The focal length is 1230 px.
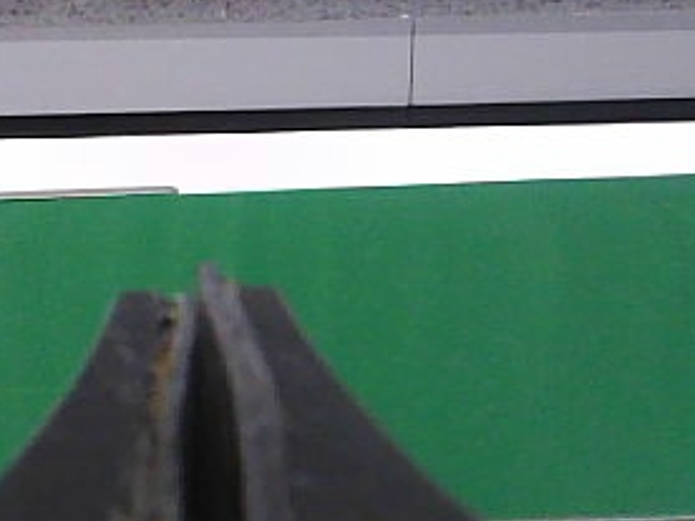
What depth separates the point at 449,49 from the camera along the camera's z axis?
23.18 inches

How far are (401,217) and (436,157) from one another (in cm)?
19.1

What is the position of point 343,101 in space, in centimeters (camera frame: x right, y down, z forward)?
(-0.1, -7.7, 60.4)

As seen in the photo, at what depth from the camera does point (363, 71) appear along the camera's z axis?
23.39 inches

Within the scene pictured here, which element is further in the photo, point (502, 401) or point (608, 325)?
point (608, 325)

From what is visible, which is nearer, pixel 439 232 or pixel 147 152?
pixel 439 232

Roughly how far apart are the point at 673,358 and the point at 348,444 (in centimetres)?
25.7

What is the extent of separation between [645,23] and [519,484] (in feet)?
1.136

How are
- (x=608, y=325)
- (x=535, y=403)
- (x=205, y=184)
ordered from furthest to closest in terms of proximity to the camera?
(x=205, y=184), (x=608, y=325), (x=535, y=403)

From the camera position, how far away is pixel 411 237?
38.0cm

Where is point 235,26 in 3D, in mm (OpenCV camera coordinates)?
(-51, -109, 570)

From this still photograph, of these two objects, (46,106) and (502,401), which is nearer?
(502,401)

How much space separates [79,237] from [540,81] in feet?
0.978

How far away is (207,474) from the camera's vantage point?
114 millimetres

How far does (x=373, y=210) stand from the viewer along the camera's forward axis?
395mm

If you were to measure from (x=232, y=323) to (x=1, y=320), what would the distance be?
0.242 meters

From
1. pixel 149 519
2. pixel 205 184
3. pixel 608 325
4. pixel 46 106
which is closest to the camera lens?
pixel 149 519

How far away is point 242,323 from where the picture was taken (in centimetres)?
11.1

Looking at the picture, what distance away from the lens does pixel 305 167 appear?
567 mm

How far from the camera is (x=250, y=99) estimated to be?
0.598 metres

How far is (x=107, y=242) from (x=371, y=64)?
0.822 feet

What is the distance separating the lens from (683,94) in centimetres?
61.5

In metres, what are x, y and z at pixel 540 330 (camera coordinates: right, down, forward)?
(0.050, 0.018, 0.342)
